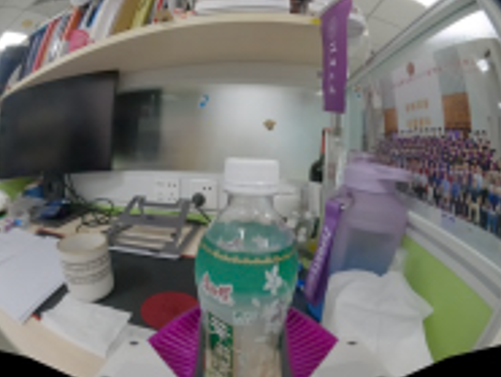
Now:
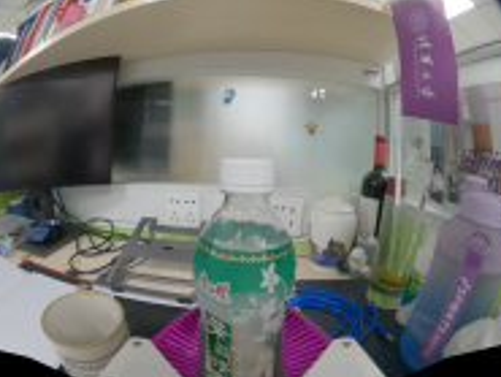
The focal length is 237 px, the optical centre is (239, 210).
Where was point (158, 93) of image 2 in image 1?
[150, 98]
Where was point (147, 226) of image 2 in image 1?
[137, 202]
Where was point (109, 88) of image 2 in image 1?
[111, 94]
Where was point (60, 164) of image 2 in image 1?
[72, 154]
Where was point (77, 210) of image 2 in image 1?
[84, 192]
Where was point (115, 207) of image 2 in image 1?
[114, 189]
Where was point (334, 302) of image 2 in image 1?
hidden
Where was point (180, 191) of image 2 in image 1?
[164, 176]
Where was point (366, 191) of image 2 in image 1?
[313, 176]
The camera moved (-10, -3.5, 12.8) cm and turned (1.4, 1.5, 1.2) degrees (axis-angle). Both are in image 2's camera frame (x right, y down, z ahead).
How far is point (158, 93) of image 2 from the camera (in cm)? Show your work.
Match in image 1: (150, 98)
Lens distortion: too large to triangulate
Depth ≈ 50.4 cm
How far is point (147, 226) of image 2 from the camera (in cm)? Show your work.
Match in image 1: (137, 202)
Lens distortion: too large to triangulate
Depth ≈ 48.1 cm
